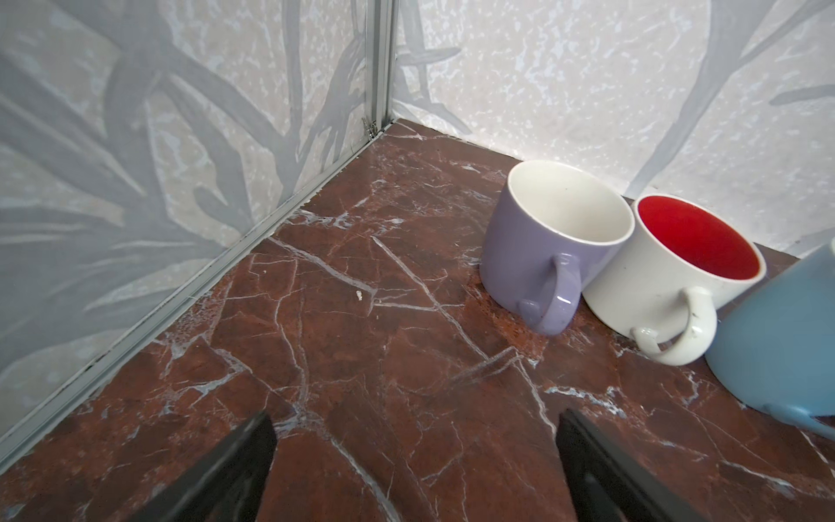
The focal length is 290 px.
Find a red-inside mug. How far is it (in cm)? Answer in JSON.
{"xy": [669, 271], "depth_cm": 18.9}
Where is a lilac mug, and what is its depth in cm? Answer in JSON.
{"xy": [542, 244], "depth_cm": 18.2}
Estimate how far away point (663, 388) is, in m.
0.216
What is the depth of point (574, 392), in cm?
20.4
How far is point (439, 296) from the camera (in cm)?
24.0
